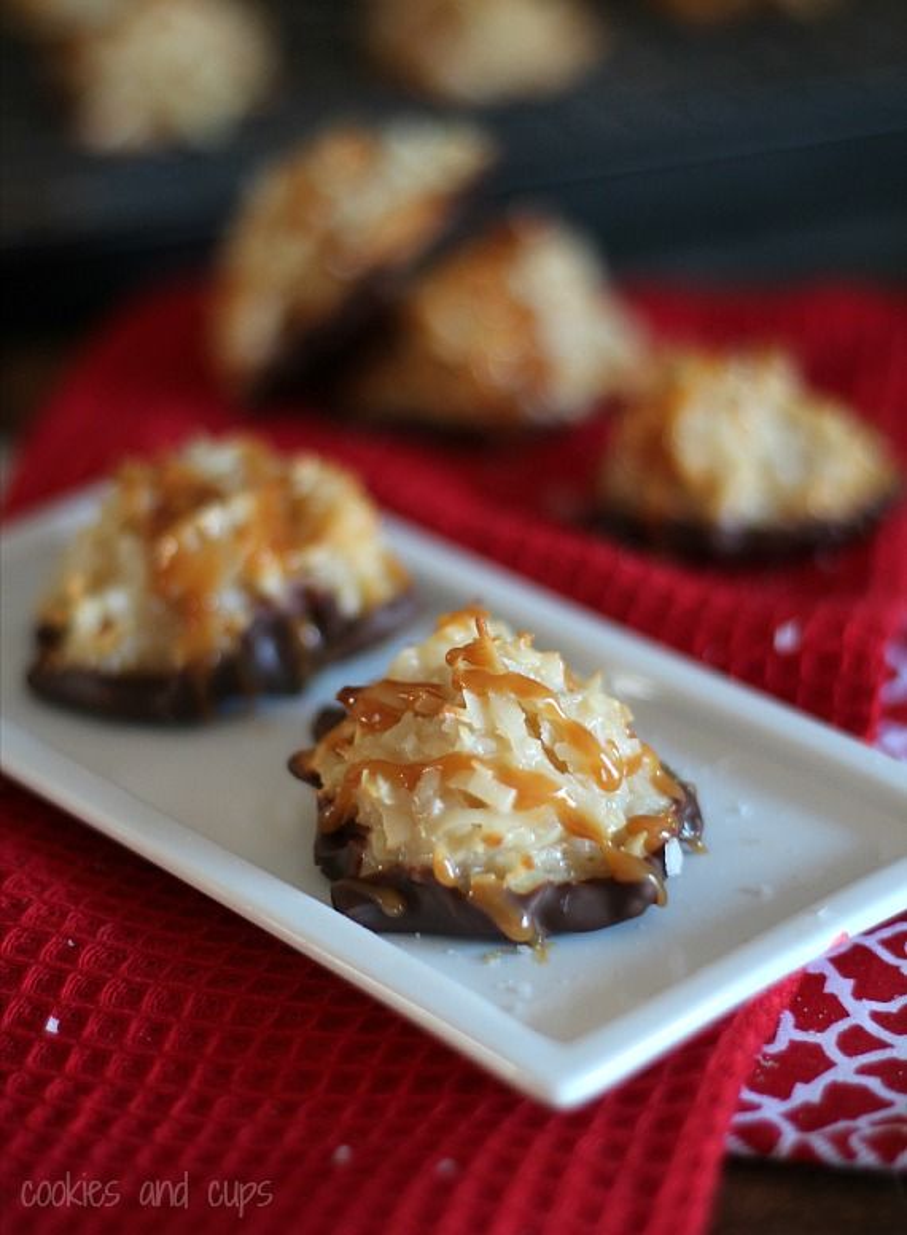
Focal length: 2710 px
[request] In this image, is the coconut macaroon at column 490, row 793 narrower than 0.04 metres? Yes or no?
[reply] No.
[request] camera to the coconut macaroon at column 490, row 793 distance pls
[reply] 336 millimetres.
